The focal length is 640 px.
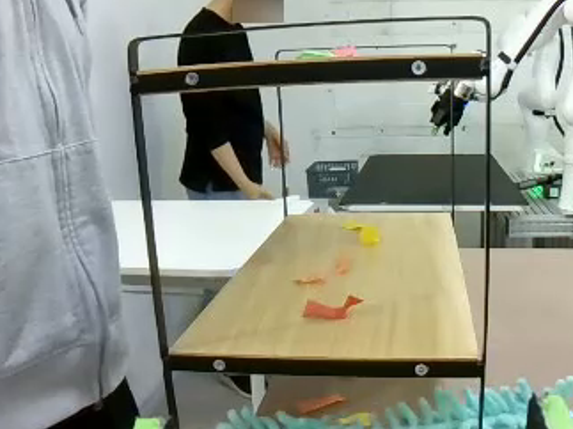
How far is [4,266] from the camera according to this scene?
0.518 m

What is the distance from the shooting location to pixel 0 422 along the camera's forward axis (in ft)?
1.728

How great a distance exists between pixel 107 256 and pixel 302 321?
30.6 cm

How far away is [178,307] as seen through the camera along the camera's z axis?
1.388 meters

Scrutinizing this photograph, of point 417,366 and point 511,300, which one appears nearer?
point 417,366

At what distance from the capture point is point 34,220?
54.8 centimetres

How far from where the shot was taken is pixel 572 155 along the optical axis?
6.547 feet

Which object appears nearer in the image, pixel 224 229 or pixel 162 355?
pixel 162 355

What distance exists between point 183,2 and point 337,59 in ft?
9.446

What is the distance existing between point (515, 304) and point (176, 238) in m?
0.736

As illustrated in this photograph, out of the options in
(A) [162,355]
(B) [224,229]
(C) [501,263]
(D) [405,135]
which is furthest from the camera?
(D) [405,135]

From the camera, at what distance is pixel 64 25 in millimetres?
623

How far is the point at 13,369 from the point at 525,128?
2752 mm

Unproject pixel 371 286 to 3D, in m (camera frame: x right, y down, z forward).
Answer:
(0.068, 0.057, 0.509)

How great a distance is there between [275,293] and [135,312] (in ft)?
5.994

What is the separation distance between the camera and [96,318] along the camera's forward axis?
63.0cm

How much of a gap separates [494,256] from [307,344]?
0.775 m

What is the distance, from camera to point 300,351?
1.290 feet

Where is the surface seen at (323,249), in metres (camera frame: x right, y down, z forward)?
(0.036, 0.033, 0.622)

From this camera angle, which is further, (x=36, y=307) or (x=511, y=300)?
(x=511, y=300)

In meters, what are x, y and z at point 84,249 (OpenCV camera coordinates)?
(-0.204, 0.034, 0.627)

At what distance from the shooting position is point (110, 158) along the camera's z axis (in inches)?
89.77

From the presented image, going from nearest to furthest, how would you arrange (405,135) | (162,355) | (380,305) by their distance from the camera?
(162,355) < (380,305) < (405,135)
